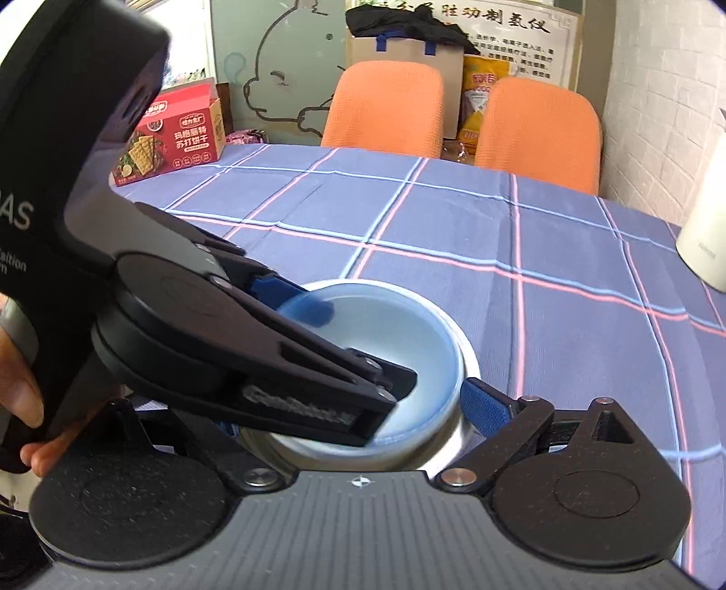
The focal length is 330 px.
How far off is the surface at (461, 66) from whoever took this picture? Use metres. 0.933 metres, roughly.
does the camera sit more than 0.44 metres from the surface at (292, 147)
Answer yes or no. yes
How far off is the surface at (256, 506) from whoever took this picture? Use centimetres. Somewhere near 4.7 centimetres.
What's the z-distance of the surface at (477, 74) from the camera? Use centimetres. Approximately 100.5 centimetres.
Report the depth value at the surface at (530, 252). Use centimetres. Maybe 32.4 centimetres.
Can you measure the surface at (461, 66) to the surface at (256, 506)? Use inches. The distance is about 49.6 inches.
